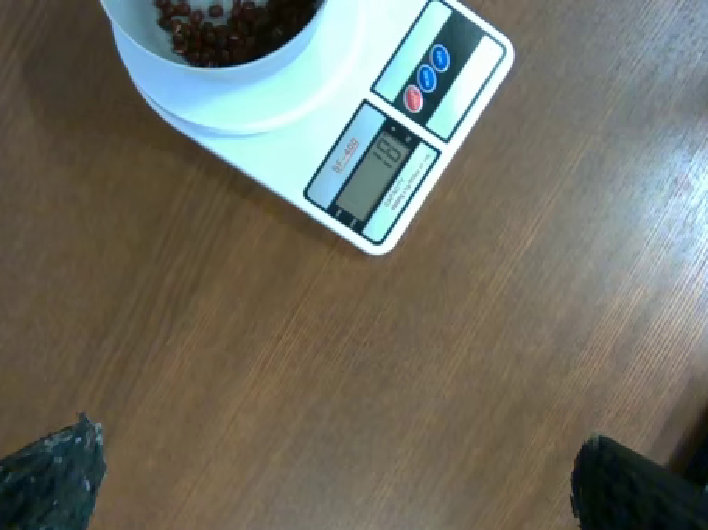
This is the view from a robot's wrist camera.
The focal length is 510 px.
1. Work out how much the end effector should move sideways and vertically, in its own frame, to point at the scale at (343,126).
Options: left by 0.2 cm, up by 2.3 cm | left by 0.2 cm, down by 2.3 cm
left by 0.2 cm, up by 2.3 cm
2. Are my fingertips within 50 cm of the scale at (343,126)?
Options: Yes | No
Yes
